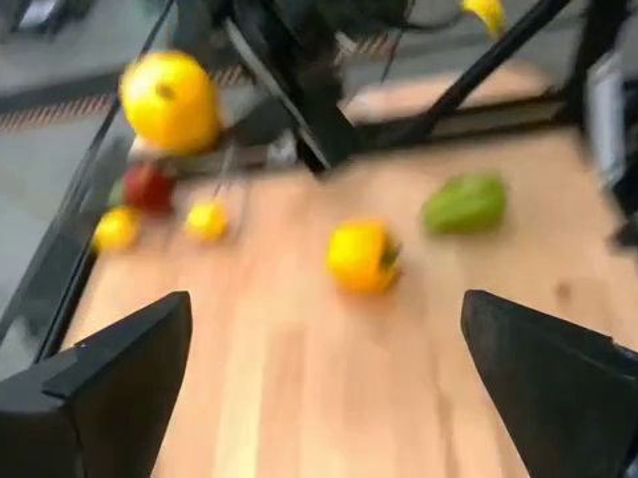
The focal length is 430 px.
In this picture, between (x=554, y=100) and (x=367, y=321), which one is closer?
(x=367, y=321)

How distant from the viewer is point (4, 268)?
189.6 cm

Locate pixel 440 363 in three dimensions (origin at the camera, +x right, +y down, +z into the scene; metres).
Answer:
(0.128, 0.132, 0.466)

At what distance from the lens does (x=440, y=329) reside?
488 millimetres

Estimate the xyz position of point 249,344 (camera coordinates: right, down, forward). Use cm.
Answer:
(-8.6, 12.9, 51.9)

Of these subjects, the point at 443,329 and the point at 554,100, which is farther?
the point at 554,100

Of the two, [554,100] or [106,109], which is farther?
[106,109]

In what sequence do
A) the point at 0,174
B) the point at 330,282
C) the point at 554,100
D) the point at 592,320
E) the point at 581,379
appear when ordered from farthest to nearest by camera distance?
the point at 0,174
the point at 554,100
the point at 330,282
the point at 592,320
the point at 581,379

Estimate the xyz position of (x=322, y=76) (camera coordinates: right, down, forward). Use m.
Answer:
(0.002, -0.103, 0.274)

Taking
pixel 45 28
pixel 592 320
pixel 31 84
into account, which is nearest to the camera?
pixel 592 320

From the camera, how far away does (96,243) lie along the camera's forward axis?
654 millimetres

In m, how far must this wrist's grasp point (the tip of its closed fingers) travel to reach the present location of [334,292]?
0.436

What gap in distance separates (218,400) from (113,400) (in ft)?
1.483

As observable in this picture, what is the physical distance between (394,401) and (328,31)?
14.05 inches

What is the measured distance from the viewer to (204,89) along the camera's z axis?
25.5 cm

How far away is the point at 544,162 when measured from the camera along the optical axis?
0.611m

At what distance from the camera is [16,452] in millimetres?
46

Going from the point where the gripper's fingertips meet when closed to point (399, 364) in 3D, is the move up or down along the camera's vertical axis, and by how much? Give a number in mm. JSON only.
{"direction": "down", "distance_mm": 116}

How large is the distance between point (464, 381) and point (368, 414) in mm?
104

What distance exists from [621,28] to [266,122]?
0.498 metres

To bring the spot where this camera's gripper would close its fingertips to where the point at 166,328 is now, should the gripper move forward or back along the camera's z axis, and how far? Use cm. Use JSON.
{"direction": "back", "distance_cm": 2.2}

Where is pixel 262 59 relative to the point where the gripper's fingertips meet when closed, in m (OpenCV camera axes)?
(-0.037, -0.132, 0.156)

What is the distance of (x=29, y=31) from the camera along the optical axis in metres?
3.628

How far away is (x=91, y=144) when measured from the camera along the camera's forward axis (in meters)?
2.357

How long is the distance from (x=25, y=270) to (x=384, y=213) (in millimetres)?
1904

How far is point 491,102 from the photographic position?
0.685 m

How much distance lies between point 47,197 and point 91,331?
1.966 meters
